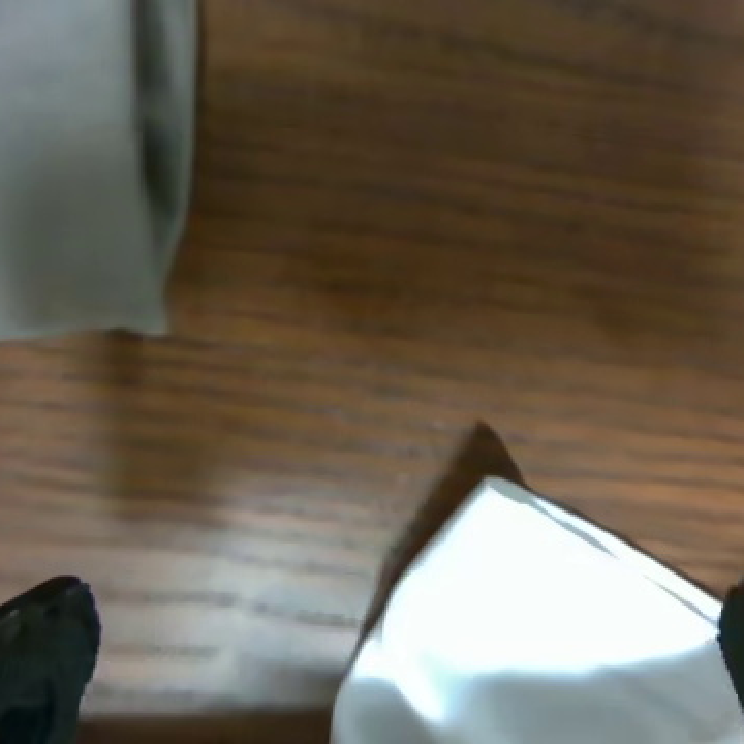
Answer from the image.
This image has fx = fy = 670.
Along the direction of approach, how far does the white shirt seen at (x=542, y=623) lie ahead of the tips (meters)? About 0.032 metres, forward only.
How far do I need to slide sideways to line up with the white shirt seen at (x=542, y=623) (meters)? Approximately 0.028 metres right.
What vertical offset, in the gripper frame, lies between the white shirt seen at (x=542, y=623) and the gripper's approach axis (meters)? 0.036 metres down.
